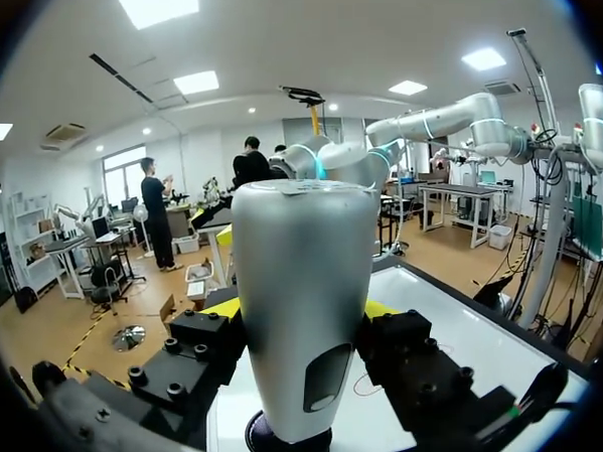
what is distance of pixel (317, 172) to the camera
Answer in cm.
About 44.9 centimeters.
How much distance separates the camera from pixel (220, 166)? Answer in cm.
About 464.7 centimeters.
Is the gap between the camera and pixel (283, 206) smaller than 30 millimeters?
No.
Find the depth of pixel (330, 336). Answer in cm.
About 7.8 centimeters.
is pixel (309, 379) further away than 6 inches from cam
No.
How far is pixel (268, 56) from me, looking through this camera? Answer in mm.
About 2051 millimeters.
